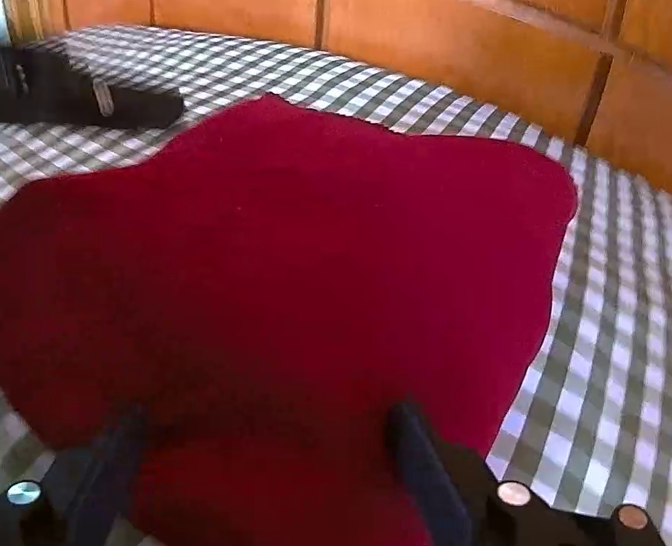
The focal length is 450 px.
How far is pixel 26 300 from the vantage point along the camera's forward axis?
14.5cm

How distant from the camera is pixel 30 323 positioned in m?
0.14

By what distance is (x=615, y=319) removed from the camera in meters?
0.26

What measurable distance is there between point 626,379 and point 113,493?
0.906 ft

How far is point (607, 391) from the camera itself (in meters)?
0.22

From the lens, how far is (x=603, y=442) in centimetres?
19.5

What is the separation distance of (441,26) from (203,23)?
433 millimetres

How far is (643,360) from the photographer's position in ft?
0.79

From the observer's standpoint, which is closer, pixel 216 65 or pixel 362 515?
pixel 362 515

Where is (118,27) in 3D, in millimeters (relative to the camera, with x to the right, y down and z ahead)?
(-362, -438, 624)

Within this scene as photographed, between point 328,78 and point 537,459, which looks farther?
point 328,78

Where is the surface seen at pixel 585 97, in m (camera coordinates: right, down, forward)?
(0.338, -0.230, 0.490)

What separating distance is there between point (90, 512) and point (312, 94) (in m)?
0.44

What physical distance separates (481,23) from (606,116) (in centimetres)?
20.6

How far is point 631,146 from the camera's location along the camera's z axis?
48.0cm

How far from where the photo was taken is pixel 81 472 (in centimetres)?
7.1

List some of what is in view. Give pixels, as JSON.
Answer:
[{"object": "bed", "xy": [665, 390]}, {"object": "folded red garment", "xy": [266, 274]}]
